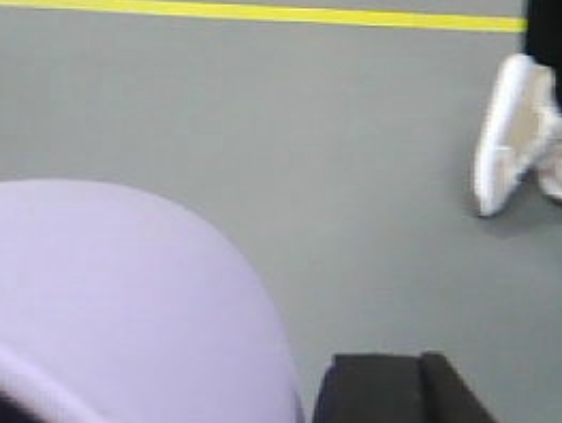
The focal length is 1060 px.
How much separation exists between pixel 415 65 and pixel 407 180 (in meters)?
0.364

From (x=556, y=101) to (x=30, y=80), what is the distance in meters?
1.026

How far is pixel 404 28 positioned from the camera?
87.91 inches

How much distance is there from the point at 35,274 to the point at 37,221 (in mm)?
15

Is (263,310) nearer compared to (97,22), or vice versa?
(263,310)

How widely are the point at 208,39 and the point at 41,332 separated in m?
2.160

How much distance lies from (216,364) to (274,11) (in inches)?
87.96

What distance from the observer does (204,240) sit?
0.437ft

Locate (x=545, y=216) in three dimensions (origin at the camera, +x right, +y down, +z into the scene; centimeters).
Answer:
(45.0, 0.8, 179.3)

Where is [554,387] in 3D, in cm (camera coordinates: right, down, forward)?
(39.1, 25.2, 152.9)

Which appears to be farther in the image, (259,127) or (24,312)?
(259,127)

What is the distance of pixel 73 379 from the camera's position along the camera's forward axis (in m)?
0.081

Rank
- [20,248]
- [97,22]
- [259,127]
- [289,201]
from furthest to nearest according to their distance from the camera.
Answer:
1. [97,22]
2. [259,127]
3. [289,201]
4. [20,248]

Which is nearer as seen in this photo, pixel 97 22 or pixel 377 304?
pixel 377 304

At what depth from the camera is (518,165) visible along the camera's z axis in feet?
5.789

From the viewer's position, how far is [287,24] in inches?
88.53

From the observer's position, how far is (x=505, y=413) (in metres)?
1.498

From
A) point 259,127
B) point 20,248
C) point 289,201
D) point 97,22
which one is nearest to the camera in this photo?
point 20,248

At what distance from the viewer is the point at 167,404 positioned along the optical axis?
88mm

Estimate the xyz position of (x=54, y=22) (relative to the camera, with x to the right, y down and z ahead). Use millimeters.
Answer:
(-489, -410, 2263)

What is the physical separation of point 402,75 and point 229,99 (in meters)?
0.354

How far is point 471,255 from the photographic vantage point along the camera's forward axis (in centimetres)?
172.6

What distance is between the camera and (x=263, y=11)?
229.1cm
